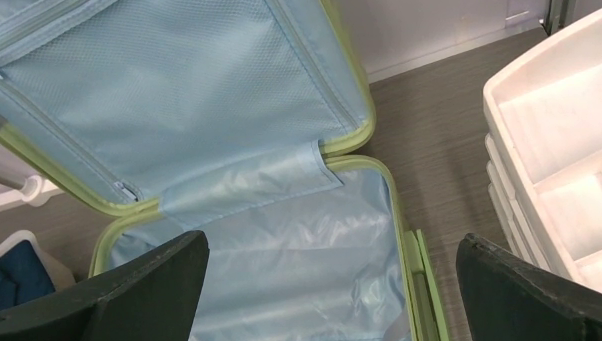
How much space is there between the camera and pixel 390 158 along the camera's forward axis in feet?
2.051

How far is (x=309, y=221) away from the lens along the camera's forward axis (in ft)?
1.989

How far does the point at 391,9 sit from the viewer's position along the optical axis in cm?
60.9

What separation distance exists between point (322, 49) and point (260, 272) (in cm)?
33.3

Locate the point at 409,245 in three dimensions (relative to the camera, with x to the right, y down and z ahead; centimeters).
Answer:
(11.5, 7.9, 44.4)

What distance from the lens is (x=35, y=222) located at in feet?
2.850

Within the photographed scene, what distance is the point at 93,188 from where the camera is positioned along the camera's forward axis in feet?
2.044

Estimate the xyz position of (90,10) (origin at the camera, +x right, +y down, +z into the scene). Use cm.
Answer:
(-20.6, -15.7, 44.9)

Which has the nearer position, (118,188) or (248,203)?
(248,203)

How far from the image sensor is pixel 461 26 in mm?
641

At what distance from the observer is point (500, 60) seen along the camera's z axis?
0.623m

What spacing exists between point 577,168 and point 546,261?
0.272 feet

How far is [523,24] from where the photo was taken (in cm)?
63.3

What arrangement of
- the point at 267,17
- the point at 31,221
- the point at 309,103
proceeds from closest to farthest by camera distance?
1. the point at 267,17
2. the point at 309,103
3. the point at 31,221

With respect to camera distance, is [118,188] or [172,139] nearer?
[172,139]

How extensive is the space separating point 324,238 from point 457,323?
0.206m

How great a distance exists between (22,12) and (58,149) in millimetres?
181

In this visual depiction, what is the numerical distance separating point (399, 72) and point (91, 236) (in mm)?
603

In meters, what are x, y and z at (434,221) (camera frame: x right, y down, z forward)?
(0.178, 0.068, 0.559)

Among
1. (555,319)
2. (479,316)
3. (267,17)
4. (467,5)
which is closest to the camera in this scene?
(555,319)

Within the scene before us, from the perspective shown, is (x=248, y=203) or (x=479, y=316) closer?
(x=479, y=316)

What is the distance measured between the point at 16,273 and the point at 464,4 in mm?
745

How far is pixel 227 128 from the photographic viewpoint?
528 mm
